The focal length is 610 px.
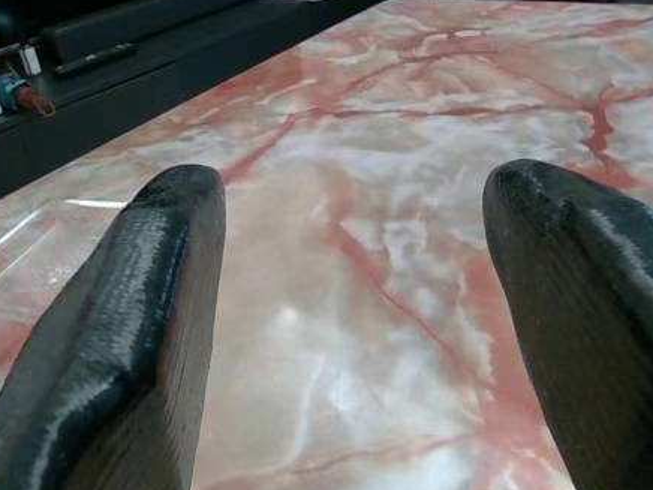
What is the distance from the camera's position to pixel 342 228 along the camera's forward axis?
1.128ft

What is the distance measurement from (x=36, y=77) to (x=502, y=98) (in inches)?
38.60

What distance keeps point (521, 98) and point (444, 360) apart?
0.922 feet

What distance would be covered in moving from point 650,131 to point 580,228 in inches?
15.05

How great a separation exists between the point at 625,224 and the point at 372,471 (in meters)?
0.169

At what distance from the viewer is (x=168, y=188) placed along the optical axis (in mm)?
78

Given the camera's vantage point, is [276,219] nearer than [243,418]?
No

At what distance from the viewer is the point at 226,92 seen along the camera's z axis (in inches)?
21.89

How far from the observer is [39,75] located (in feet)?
3.715

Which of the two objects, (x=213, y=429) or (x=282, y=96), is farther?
(x=282, y=96)

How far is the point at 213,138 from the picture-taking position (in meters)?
0.469

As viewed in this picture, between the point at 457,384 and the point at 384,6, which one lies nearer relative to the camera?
the point at 457,384

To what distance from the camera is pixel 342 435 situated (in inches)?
9.13

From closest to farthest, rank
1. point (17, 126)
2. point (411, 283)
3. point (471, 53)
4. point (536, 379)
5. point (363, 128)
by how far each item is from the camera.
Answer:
point (536, 379)
point (411, 283)
point (363, 128)
point (471, 53)
point (17, 126)

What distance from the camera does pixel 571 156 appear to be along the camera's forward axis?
0.386 meters

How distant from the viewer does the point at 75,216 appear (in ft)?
1.280

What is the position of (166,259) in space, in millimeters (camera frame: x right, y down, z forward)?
(-17, 2, 65)

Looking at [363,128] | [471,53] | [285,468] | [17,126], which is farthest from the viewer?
[17,126]

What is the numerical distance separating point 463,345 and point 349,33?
48.9cm

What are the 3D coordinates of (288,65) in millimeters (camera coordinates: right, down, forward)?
(-39, -181, 601)

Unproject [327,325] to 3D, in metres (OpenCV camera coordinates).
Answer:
(0.000, 0.037, 0.280)

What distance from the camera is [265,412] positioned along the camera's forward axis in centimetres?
24.3

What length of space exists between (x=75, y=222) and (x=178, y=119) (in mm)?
165
